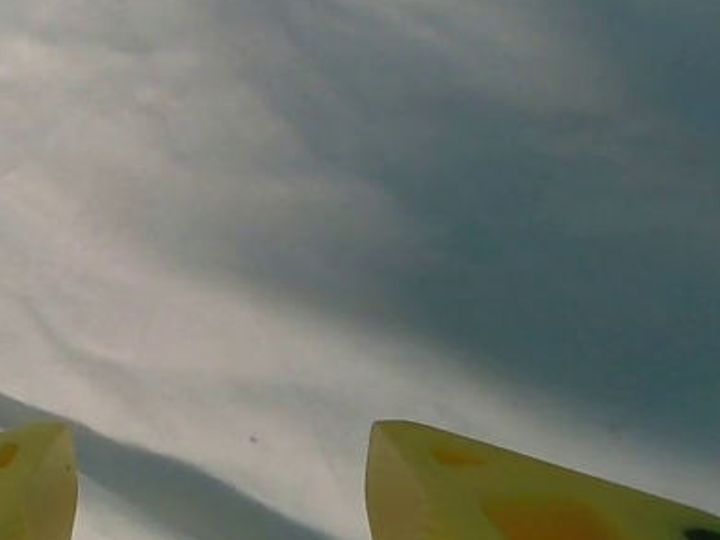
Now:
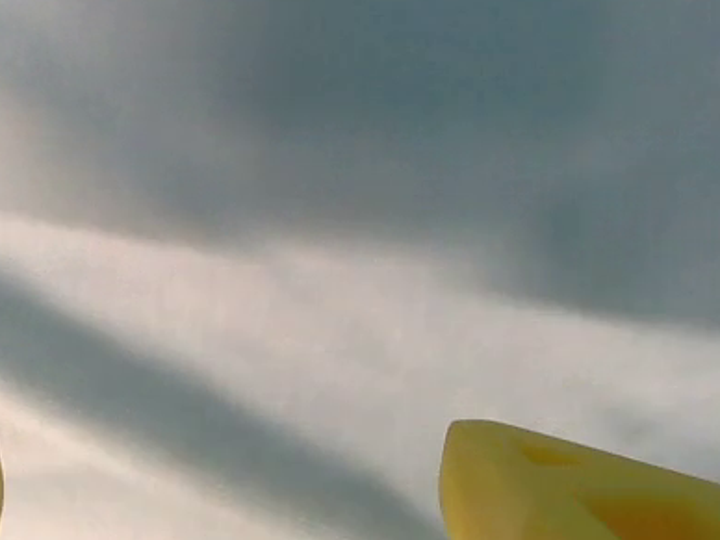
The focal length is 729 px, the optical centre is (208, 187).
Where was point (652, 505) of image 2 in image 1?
on the gripper
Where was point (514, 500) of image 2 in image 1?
on the gripper
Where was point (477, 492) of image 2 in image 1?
on the gripper
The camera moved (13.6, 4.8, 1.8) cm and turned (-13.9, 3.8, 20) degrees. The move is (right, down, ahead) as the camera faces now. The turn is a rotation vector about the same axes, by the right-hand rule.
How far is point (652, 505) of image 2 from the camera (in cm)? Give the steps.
In image 1: it moves with the camera, so can't triangulate
Depth by eye ≈ 7.1 cm
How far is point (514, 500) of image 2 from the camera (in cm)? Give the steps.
In image 1: it moves with the camera, so can't triangulate
Depth by eye ≈ 7.3 cm
